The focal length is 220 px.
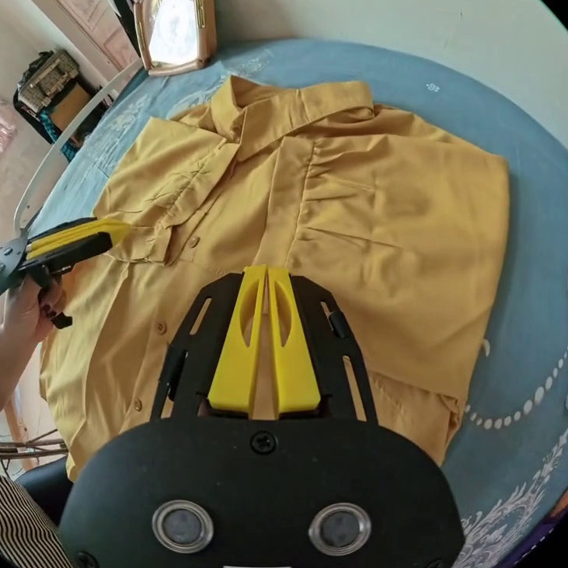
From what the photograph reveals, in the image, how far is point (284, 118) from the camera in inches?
8.93

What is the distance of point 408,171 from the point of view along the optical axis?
7.72 inches

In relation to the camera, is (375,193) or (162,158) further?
(162,158)

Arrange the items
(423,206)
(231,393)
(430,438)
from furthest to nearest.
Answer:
(423,206) > (430,438) > (231,393)

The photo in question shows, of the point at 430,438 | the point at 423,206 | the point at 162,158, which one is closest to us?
the point at 430,438

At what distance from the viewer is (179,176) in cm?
25.5

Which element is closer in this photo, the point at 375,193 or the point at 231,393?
the point at 231,393

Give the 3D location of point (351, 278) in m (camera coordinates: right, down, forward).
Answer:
(0.060, -0.004, 0.188)

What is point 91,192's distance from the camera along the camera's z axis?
374mm

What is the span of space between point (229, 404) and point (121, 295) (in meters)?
0.270

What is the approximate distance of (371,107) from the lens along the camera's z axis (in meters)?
0.203

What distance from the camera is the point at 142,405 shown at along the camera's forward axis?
201 mm

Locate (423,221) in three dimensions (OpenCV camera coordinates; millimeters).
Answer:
(138, -59, 185)

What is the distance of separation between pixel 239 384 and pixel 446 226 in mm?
227

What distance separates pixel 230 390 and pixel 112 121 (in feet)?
3.073

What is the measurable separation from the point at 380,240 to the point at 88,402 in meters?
0.442

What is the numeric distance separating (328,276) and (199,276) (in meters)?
0.133

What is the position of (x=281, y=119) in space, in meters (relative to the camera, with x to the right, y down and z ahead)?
(0.001, -0.207, 0.228)

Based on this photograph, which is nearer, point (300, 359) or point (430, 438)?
point (300, 359)

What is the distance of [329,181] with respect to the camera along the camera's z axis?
0.678 feet

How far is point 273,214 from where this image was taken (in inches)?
8.35

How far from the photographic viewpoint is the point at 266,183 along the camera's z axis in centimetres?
21.7

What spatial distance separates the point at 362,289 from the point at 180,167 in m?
0.293
